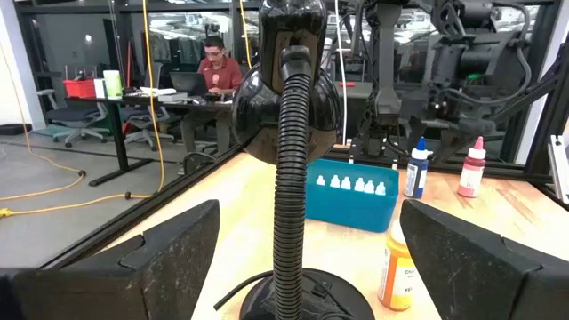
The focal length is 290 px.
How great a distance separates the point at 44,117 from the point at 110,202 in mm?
2415

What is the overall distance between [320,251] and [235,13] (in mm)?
3535

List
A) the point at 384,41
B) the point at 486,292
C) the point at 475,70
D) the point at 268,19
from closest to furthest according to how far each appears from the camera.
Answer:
the point at 486,292 → the point at 268,19 → the point at 475,70 → the point at 384,41

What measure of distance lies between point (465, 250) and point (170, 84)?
3.007m

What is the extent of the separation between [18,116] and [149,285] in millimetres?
5024

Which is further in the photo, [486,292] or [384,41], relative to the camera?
[384,41]

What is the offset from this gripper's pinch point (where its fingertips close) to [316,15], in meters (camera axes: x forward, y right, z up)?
(0.097, 0.011, 0.125)

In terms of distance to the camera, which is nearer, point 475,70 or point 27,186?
point 475,70

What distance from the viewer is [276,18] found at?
0.209 meters

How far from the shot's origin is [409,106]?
546 mm

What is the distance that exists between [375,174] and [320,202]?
0.131 m

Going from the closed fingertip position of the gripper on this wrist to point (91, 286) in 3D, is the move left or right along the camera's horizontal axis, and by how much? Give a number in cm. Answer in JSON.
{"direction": "left", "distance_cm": 4.1}

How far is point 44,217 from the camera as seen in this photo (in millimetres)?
2011

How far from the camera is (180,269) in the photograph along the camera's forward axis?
0.245 feet

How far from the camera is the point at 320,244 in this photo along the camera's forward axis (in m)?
0.413

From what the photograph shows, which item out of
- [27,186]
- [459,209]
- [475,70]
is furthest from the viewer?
[27,186]

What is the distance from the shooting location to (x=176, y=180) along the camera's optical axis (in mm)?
572

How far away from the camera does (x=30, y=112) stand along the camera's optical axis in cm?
375.5

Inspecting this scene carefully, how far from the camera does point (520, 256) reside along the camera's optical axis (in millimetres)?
64

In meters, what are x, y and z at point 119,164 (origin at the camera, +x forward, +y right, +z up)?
(2.913, -1.707, -0.007)

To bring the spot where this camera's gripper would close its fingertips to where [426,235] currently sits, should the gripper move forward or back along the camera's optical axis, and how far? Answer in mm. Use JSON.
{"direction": "back", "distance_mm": 19}

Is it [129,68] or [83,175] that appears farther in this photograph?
[129,68]

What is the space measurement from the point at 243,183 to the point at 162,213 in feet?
0.594

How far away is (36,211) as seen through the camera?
6.851 ft

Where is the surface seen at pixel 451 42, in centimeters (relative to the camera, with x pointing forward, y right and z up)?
(47.6, 27.3, 20.2)

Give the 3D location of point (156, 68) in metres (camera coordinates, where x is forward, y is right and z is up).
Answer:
(2.950, -1.343, 0.981)

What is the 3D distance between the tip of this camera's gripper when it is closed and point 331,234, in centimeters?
34.7
